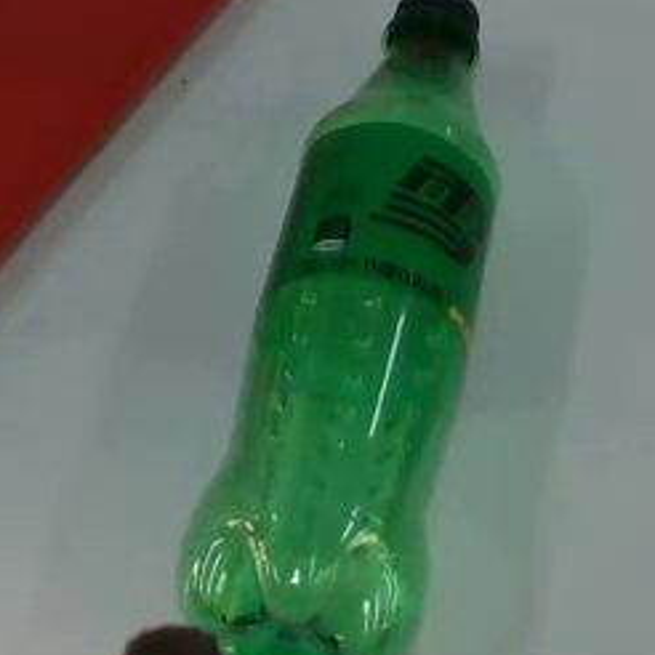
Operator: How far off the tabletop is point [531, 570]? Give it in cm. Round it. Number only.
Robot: 0
